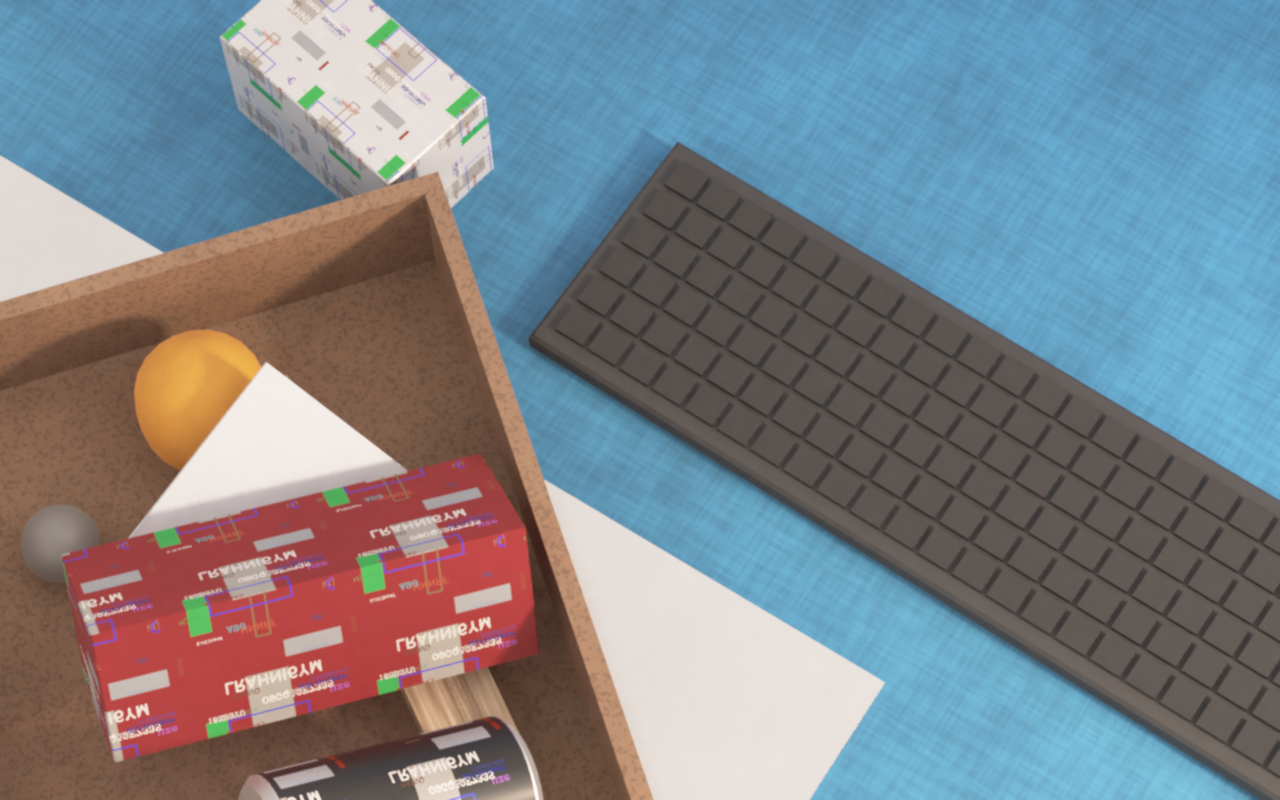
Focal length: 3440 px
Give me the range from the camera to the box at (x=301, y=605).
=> Close to 152 cm.
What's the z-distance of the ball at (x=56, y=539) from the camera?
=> I'd estimate 161 cm.
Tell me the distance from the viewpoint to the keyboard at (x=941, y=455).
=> It's 164 cm away.
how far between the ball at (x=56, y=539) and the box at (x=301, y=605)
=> 15 cm or so.
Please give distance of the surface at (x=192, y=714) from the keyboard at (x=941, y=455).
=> My estimate is 38 cm.
